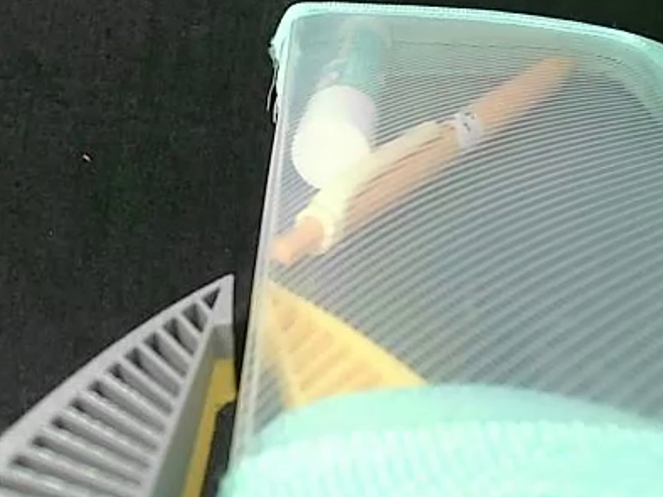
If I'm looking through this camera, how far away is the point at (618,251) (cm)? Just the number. 17.7
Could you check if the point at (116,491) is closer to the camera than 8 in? Yes.
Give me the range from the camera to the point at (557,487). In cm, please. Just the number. 7.9
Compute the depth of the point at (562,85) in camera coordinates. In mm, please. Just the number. 205
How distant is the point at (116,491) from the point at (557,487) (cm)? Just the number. 4.7
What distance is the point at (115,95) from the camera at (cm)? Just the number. 25.1
